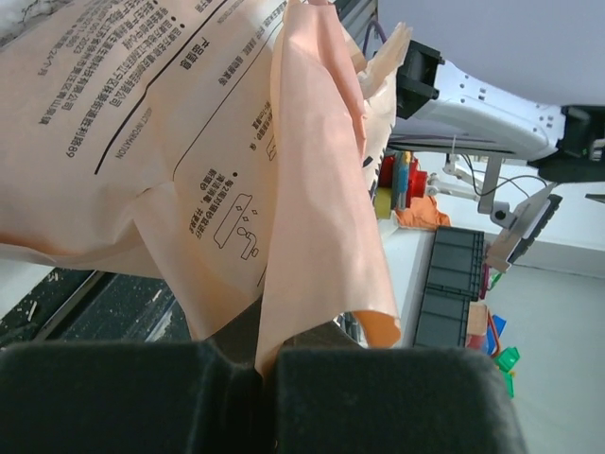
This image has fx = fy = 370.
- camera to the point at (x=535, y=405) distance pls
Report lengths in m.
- 2.16 meters
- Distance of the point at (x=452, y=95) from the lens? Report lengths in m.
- 0.44 meters
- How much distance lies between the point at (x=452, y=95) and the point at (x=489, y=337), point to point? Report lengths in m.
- 2.40 meters
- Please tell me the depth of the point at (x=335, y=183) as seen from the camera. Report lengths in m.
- 0.09 meters
